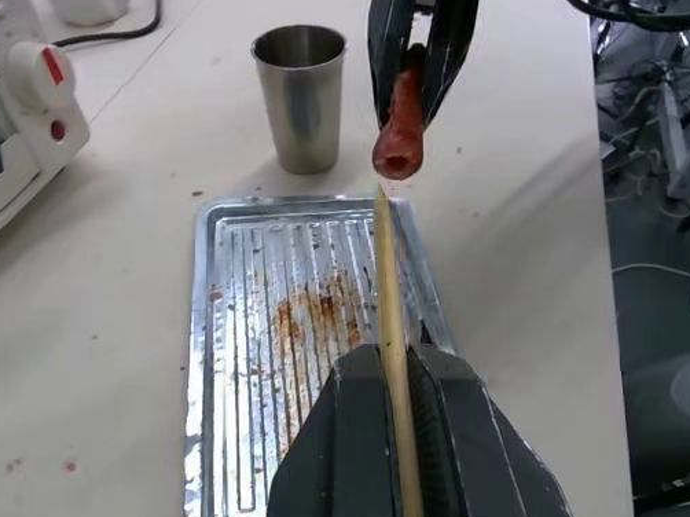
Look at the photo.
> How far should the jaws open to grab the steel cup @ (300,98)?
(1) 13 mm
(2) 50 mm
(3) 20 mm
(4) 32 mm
(2)
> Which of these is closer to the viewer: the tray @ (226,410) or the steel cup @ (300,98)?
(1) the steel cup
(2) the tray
(2)
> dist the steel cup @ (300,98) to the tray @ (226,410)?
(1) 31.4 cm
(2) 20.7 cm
(2)
